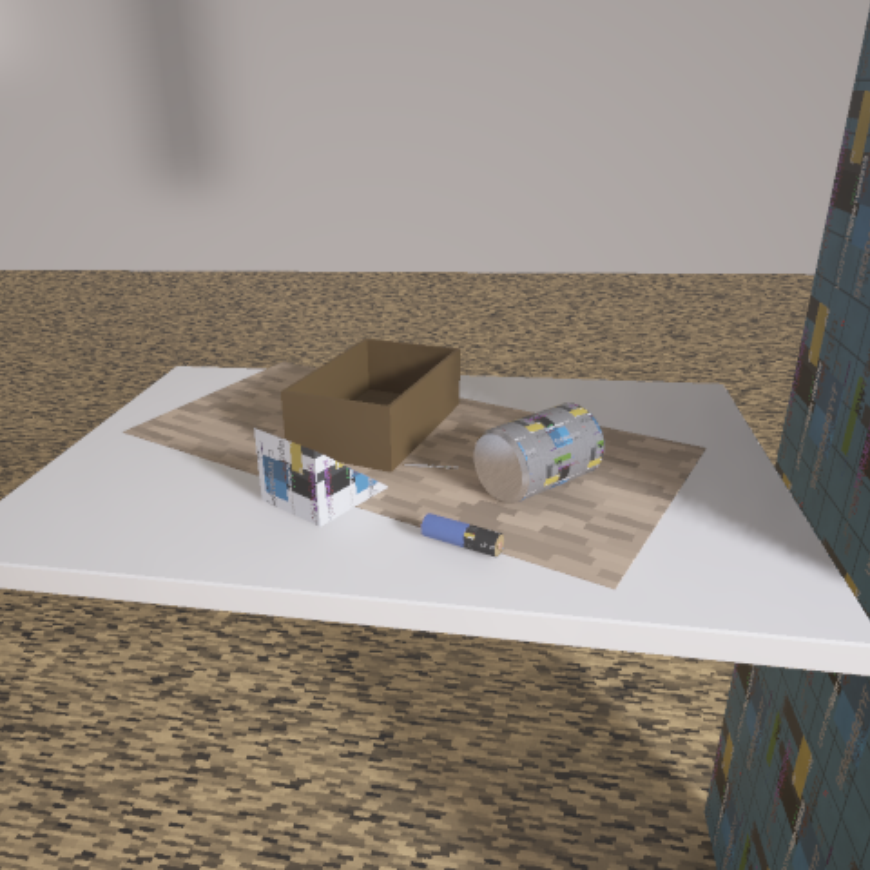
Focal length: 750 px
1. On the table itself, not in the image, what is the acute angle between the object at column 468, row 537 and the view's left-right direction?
Roughly 28 degrees.
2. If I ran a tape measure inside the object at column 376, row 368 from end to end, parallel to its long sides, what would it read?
Roughly 19.6 centimeters.
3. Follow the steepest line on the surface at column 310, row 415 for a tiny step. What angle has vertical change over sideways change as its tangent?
Roughly 90 degrees.
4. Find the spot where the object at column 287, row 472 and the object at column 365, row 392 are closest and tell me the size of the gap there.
Roughly 0.9 centimeters.
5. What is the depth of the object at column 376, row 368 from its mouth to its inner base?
Roughly 6.9 centimeters.
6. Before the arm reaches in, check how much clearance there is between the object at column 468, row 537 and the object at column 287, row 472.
Roughly 8.4 centimeters.
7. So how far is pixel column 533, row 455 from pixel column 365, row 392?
Roughly 35.4 centimeters.
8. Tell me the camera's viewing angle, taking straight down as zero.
Roughly 66 degrees.
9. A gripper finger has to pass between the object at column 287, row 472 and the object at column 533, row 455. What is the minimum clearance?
Roughly 9.0 centimeters.
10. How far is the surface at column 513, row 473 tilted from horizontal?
Roughly 89 degrees.
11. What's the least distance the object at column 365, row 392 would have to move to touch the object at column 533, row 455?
Roughly 8.9 centimeters.
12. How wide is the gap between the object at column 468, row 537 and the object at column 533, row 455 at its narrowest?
Roughly 6.2 centimeters.
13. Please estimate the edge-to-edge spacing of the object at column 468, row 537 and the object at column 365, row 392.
Roughly 12.0 centimeters.
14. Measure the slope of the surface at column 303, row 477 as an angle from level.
Roughly 90 degrees.
